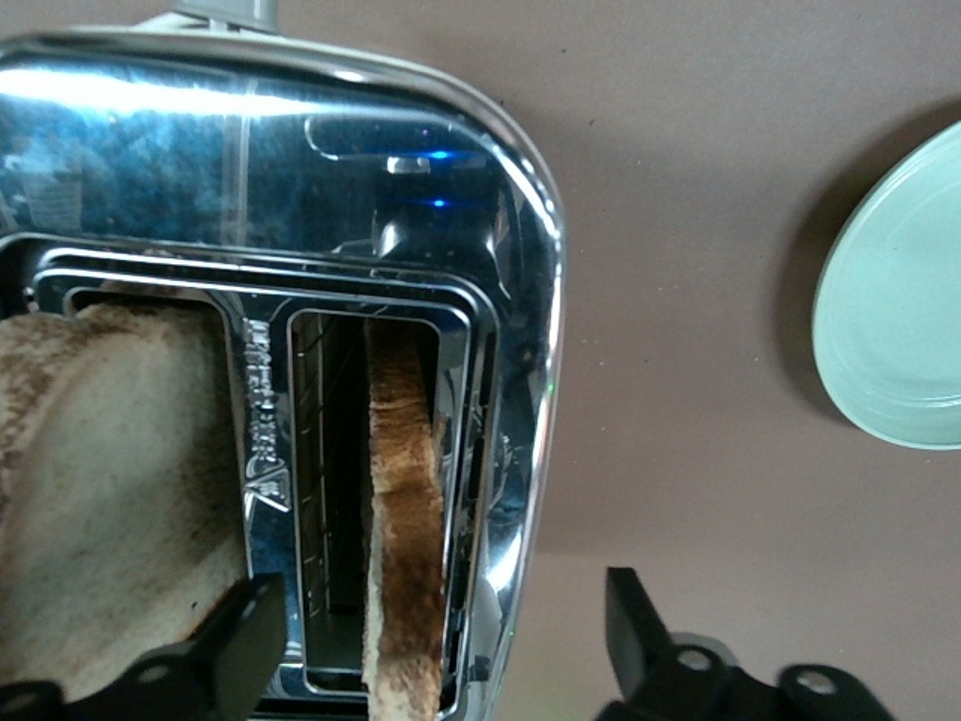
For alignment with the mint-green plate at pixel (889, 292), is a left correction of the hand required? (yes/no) No.
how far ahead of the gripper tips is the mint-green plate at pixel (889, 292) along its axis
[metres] 0.165 m.
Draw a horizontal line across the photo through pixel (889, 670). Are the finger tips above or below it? Above.
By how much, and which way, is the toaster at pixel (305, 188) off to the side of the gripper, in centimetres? 2.8 cm to the left.
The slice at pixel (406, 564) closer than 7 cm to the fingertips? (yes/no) Yes.
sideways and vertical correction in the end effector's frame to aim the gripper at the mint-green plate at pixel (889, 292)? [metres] 0.235 m to the right, 0.090 m up.
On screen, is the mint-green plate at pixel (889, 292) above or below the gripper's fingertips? Above.
